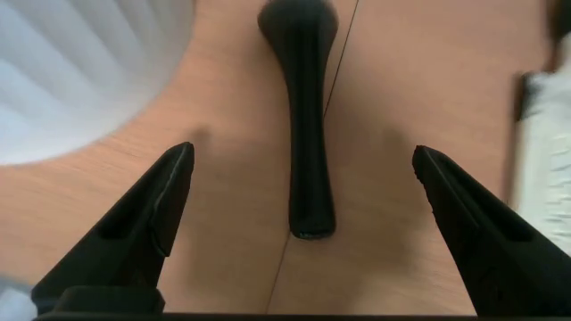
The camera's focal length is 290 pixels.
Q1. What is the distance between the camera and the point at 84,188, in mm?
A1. 127 mm.

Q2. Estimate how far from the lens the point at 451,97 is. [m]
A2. 0.165 m.

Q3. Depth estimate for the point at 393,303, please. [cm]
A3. 12.3 cm.

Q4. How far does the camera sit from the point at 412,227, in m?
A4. 0.135 m.

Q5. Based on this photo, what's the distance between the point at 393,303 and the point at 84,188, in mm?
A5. 143 mm.

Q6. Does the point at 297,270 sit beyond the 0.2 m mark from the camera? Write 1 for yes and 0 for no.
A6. 0

